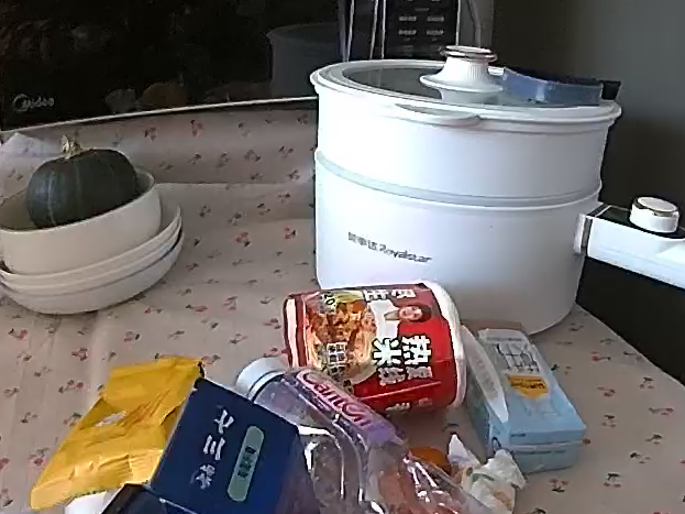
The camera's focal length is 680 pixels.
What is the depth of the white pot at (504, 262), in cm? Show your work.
Physical size ≈ 19.9 cm
Edges: (316, 228), (583, 260)
Apparent size = √((583 - 316)² + (260 - 228)²) = 269 px
Distance = focal length × physical size / apparent size = 680 × 19.9 / 269 = 50.3 cm
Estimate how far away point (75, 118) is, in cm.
53.5
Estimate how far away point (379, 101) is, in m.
0.414
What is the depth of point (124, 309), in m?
0.497
